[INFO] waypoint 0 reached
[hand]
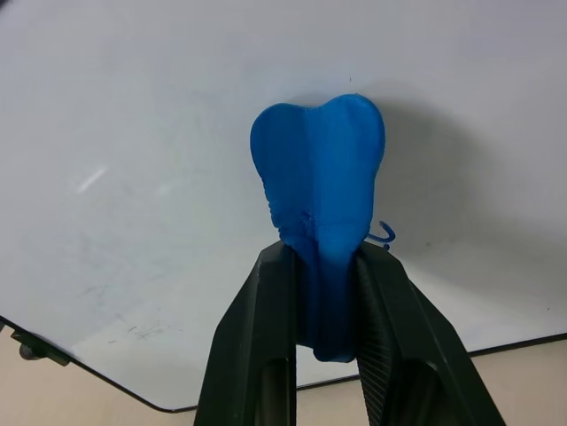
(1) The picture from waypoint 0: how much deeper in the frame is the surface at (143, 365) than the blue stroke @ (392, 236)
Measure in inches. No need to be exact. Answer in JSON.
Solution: {"estimate_in": 3}
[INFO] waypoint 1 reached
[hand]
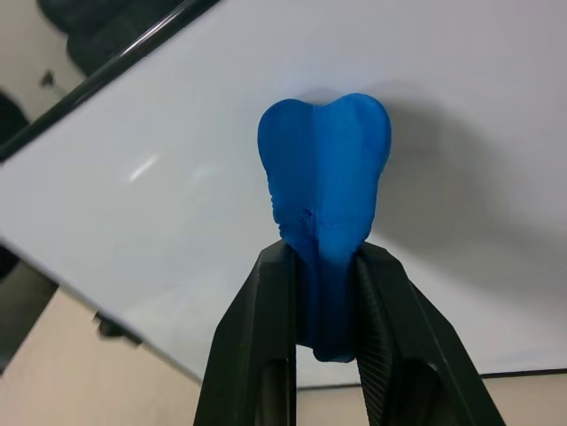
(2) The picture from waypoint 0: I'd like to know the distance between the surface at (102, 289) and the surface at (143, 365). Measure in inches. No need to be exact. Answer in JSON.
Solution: {"estimate_in": 3}
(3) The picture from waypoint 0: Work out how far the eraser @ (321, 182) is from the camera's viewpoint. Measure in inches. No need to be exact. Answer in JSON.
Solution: {"estimate_in": 3}
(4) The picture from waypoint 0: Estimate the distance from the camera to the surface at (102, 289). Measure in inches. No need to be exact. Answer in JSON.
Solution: {"estimate_in": 6}
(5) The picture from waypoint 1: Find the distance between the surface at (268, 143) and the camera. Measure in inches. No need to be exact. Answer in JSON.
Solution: {"estimate_in": 4}
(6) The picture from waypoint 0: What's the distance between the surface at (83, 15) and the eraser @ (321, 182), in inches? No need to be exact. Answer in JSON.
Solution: {"estimate_in": 3}
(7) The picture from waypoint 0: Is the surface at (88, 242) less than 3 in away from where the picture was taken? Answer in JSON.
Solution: {"estimate": false}
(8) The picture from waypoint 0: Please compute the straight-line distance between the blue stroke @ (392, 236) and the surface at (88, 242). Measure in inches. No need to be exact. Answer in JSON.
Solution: {"estimate_in": 4}
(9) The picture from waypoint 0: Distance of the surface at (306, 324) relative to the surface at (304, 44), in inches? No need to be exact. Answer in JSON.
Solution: {"estimate_in": 3}
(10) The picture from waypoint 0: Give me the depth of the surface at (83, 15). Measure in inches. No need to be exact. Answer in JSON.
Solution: {"estimate_in": 3}
